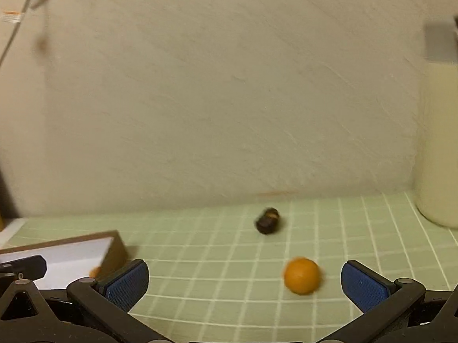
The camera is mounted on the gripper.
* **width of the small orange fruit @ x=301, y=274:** 3.9 cm
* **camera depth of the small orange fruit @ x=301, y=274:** 29.2 cm
